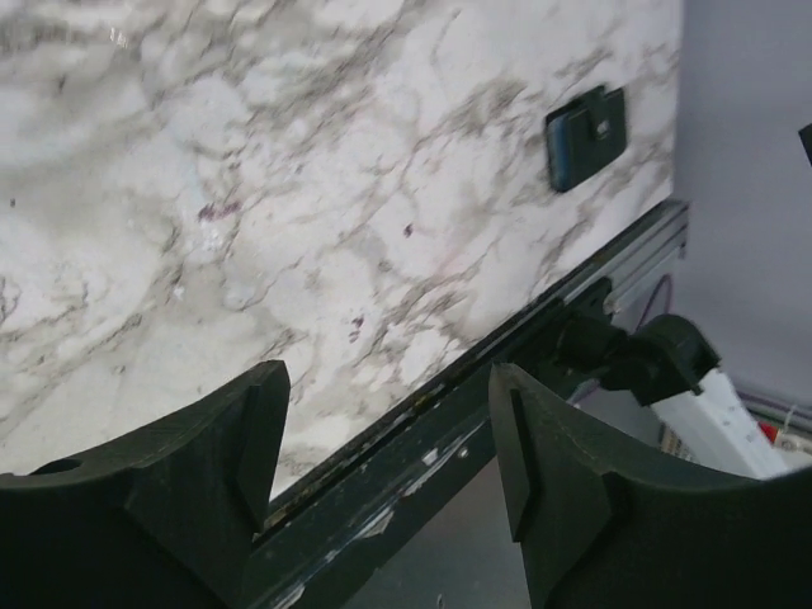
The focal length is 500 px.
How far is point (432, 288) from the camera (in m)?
0.415
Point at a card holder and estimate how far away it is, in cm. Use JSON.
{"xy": [585, 130], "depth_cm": 46.4}
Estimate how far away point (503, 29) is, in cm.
38.8
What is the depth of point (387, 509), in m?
0.451
